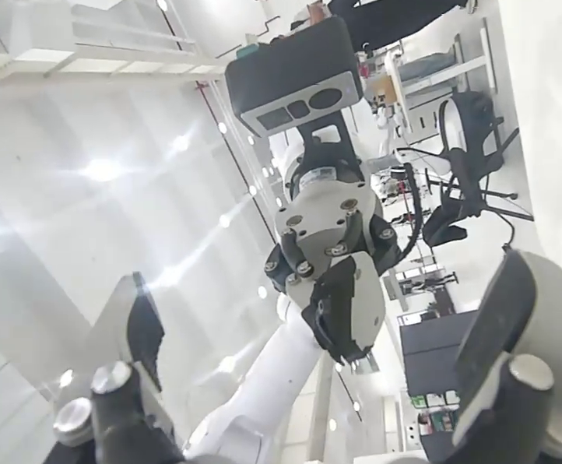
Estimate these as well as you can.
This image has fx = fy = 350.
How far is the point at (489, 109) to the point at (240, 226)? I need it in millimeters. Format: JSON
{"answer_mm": 4952}
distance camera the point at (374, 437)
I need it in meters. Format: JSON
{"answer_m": 4.824}
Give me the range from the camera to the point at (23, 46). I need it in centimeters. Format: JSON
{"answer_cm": 477.7}
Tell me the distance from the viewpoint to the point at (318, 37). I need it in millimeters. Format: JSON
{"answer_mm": 162}
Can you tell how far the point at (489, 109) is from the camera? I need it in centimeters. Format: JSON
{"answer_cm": 239.7}
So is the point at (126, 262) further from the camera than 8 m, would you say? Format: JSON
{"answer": false}
